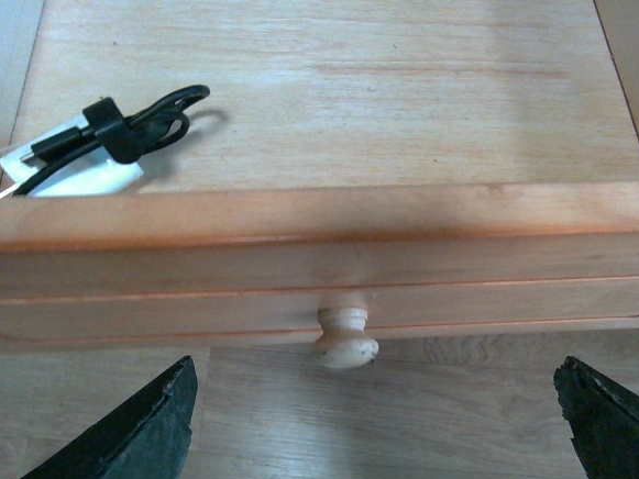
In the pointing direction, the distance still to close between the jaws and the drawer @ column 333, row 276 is 3 centimeters.
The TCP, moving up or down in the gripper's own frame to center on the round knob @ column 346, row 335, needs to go 3 centimeters down.
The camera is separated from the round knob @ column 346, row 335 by 16 centimeters.
